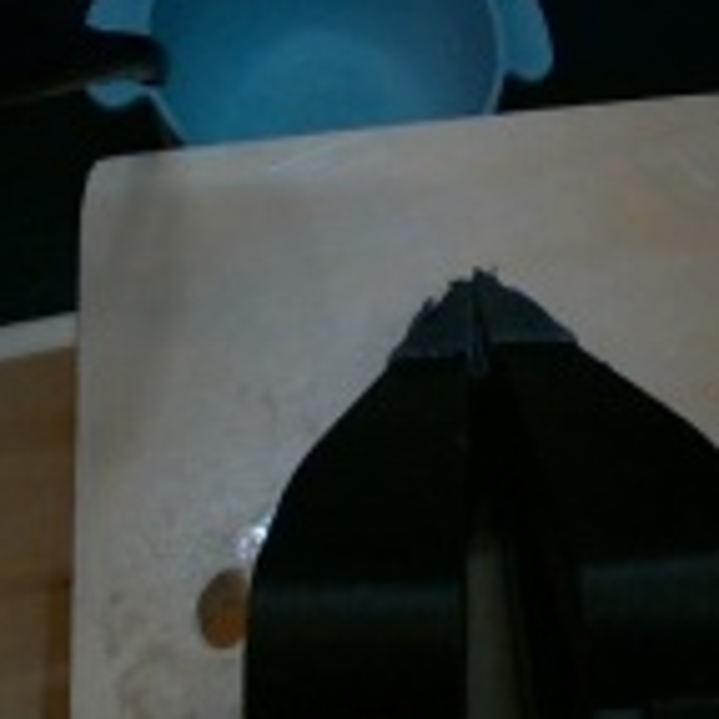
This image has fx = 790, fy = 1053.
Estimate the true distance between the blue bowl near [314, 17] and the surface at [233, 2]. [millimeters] 32 millimeters or so.
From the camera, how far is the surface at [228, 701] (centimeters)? It's roughly 10.7 centimeters from the lens.
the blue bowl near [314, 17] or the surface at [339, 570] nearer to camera It's the surface at [339, 570].
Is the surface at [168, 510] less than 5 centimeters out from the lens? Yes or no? No
